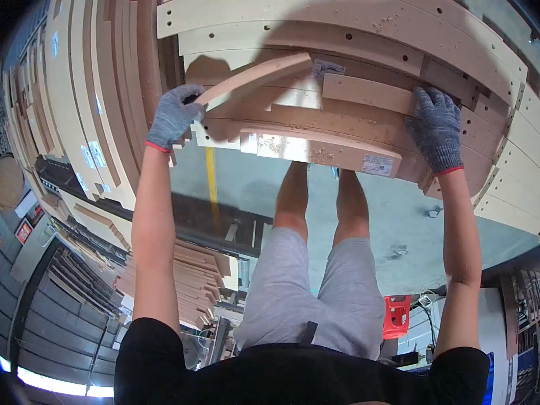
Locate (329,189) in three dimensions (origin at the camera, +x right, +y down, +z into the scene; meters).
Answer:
(0.362, -0.083, 1.238)

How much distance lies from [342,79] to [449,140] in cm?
22.2

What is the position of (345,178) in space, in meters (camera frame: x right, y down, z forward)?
(0.314, -0.101, 0.829)

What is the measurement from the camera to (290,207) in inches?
28.96

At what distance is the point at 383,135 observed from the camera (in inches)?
14.86

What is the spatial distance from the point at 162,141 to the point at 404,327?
238.0cm

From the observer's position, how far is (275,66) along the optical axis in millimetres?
293

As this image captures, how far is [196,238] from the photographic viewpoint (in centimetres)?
146.2

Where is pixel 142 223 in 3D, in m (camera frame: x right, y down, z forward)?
(-0.222, 0.035, 0.310)

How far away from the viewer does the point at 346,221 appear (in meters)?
0.676

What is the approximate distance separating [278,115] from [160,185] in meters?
0.272

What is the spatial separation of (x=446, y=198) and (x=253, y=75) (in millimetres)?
400

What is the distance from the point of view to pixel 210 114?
1.398 ft

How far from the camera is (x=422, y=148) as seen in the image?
28.9cm

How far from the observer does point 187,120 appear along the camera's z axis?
317mm

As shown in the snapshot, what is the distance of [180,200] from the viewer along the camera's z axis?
1464 millimetres
